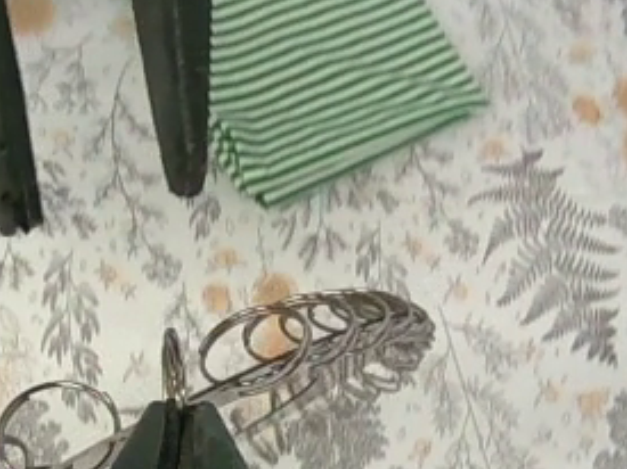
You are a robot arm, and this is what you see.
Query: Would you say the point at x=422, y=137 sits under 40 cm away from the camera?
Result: No
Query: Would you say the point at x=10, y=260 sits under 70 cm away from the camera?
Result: Yes
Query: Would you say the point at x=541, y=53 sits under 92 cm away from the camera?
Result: Yes
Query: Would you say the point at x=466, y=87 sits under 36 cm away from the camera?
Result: No
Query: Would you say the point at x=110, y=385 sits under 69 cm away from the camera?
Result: Yes
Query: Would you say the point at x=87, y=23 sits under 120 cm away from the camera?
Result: Yes
